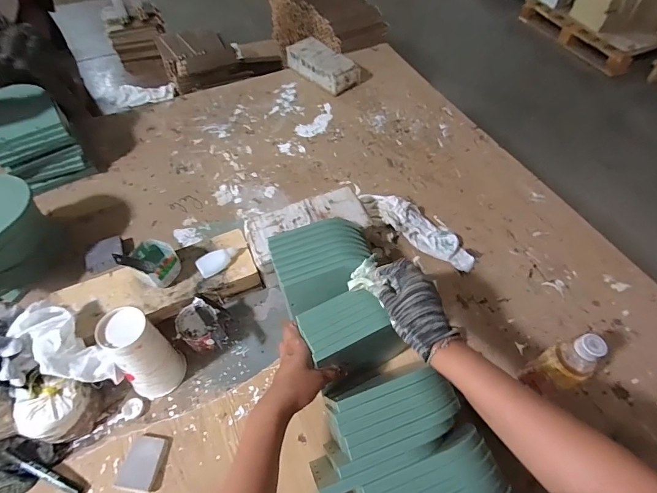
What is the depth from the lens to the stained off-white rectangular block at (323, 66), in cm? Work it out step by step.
Edge pixels: (289, 45), (354, 85)
True size parallel to the image plane ≈ 22.1 cm
Size in pixels = √((354 - 289)² + (85 - 45)²) = 76 px
Focal length ≈ 360 px
Depth = focal length × true size / size in pixels = 360 × 22.1 / 76 = 104.7 cm
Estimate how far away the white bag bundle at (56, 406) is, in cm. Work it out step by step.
Edge pixels: (12, 411), (99, 411)
True size parallel to the image plane ≈ 12.6 cm
Size in pixels = 99 - 12 = 87 px
Depth = focal length × true size / size in pixels = 360 × 12.6 / 87 = 52.1 cm
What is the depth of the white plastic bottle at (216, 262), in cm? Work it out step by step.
Edge pixels: (198, 271), (237, 249)
True size parallel to the image plane ≈ 7.8 cm
Size in pixels = √((237 - 198)² + (271 - 249)²) = 45 px
Depth = focal length × true size / size in pixels = 360 × 7.8 / 45 = 62.4 cm
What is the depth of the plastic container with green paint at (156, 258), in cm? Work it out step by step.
Edge pixels: (143, 241), (173, 282)
True size parallel to the image plane ≈ 8.6 cm
Size in pixels = √((173 - 143)² + (282 - 241)²) = 51 px
Depth = focal length × true size / size in pixels = 360 × 8.6 / 51 = 60.7 cm
